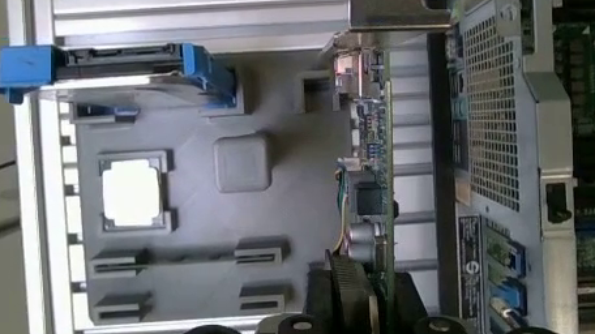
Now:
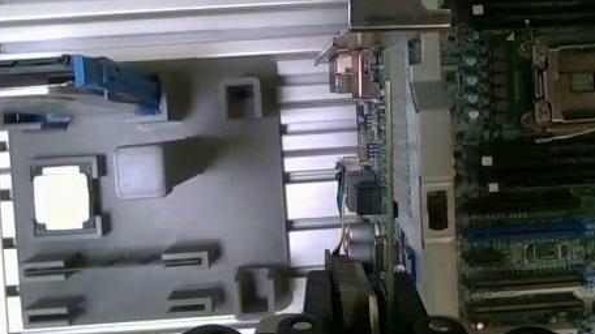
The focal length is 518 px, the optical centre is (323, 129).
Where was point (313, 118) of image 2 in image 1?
hidden
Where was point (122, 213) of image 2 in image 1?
[189, 209]
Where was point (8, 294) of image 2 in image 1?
[73, 290]
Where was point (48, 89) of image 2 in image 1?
[150, 79]
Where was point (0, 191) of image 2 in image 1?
[65, 185]
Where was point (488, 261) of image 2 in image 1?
hidden
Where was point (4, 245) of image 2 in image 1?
[69, 241]
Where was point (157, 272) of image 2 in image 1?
[227, 268]
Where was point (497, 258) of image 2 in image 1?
hidden
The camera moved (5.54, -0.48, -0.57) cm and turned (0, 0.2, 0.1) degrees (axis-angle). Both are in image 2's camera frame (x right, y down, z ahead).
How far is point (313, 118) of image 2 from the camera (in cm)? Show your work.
In image 1: hidden, so can't triangulate
Estimated depth ~ 42.4 cm
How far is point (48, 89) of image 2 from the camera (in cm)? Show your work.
In image 1: (150, 79)
Lens distortion: small
With the camera's turn undone = (150, 79) rotated by (0, -0.2, -0.1) degrees = (148, 79)
Disparity in x = 148 - 48 = 100 px
Pixels from centre = 148 - 323 = -175 px
Depth = (focal length * move right - pixels from centre * move ahead) / disparity = (518 * 5.54 - (-175) * (-0.57)) / 100 = (2869.72 - 99.75) / 100 = 2769.97 / 100 = 27.7 cm
